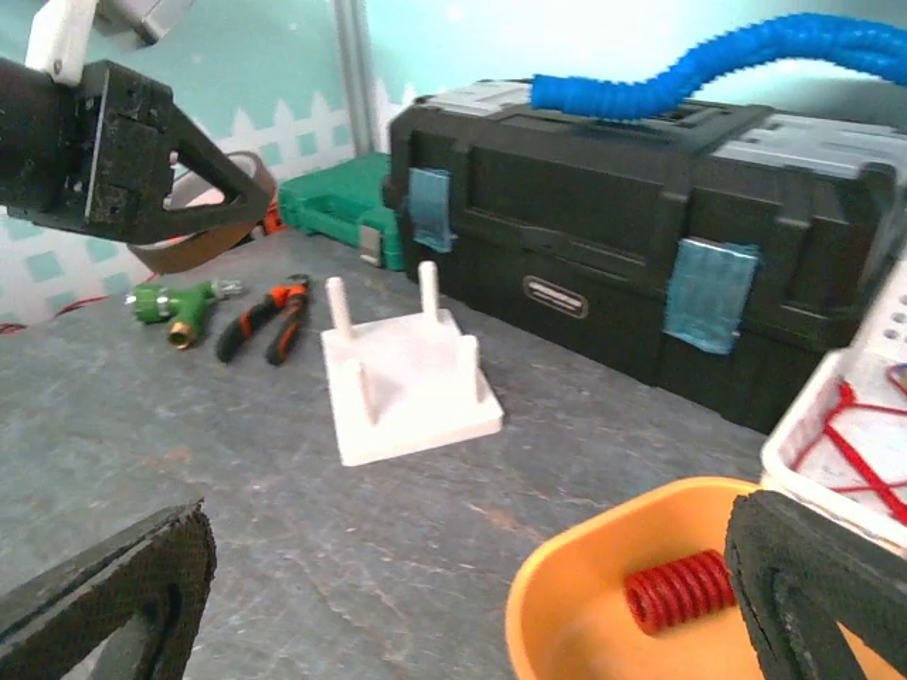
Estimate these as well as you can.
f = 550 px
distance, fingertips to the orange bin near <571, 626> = 223mm
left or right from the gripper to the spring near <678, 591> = Right
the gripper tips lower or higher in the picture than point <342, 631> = Higher
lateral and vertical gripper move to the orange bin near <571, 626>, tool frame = 59mm to the right and 183mm down
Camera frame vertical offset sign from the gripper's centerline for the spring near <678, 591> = Down
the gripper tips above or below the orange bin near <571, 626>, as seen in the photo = Above
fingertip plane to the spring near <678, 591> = 116mm
